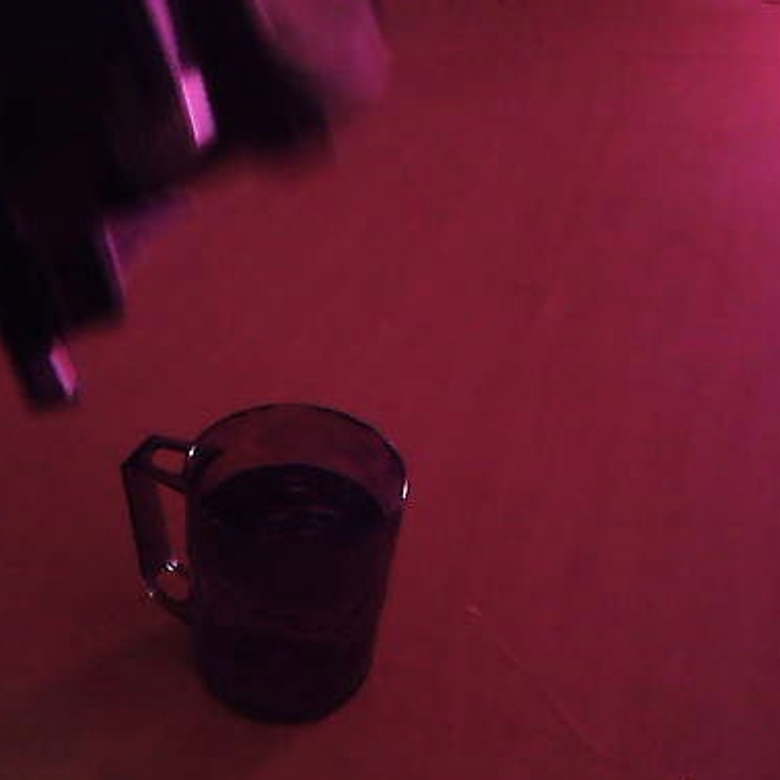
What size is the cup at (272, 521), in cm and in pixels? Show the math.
Actual span ≈ 12.1 cm
Endpoints: (252, 407), (309, 719)
Span in the image = √((309 − 252)² + (719 − 407)²) = 317 px
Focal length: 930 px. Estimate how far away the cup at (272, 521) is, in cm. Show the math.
Depth = focal length × actual span / span in the image = 930 × 12.1 / 317 = 35.5 cm
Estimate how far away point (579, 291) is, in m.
0.609
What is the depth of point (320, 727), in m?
0.361
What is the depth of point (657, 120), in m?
0.827
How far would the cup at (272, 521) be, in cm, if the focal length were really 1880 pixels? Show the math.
Depth = focal length × actual span / span in the image = 1880 × 12.1 / 317 = 71.8 cm
